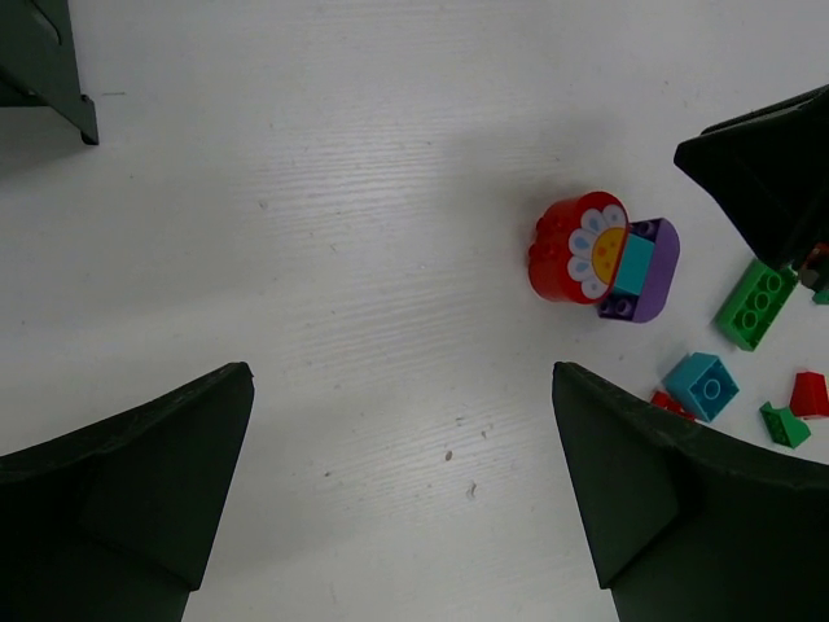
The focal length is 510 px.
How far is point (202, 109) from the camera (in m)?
0.25
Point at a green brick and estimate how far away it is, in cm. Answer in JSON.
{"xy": [764, 290], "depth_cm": 34.5}
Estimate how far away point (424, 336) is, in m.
0.29
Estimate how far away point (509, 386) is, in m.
0.30
